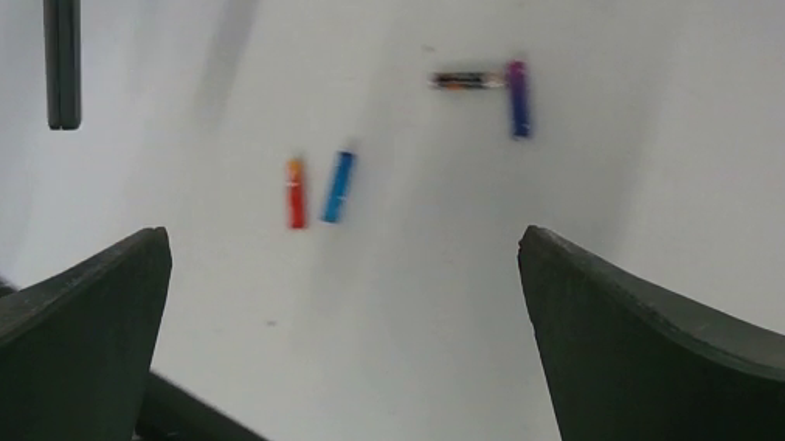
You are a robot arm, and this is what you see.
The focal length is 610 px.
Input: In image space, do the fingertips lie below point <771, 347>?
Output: no
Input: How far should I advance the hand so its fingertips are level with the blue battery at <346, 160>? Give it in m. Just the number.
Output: 0.152
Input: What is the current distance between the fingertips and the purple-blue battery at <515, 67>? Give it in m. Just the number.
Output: 0.212
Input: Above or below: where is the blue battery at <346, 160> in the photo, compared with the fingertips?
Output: above
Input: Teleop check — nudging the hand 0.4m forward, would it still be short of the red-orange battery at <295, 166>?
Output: no
